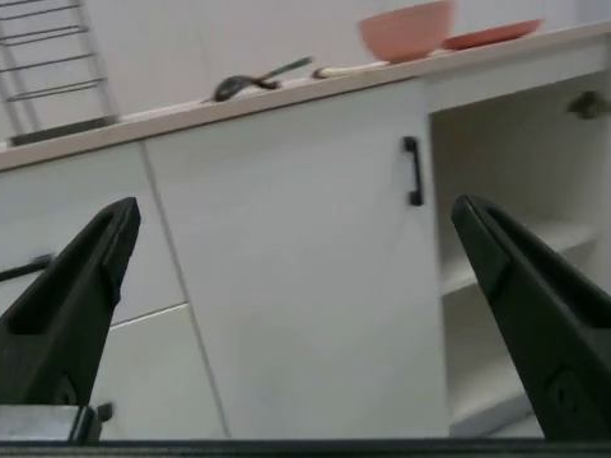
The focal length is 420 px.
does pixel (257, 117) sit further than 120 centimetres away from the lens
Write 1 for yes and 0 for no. 0
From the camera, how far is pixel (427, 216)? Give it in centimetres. I'd estimate 67.1 centimetres.
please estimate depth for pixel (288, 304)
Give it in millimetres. The camera is 617 millimetres from pixel (288, 304).
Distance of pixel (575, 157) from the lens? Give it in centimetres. 85.1 centimetres, roughly.
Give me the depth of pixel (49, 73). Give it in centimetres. About 93.6 centimetres.
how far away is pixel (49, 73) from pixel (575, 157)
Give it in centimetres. I'd say 113.8 centimetres.
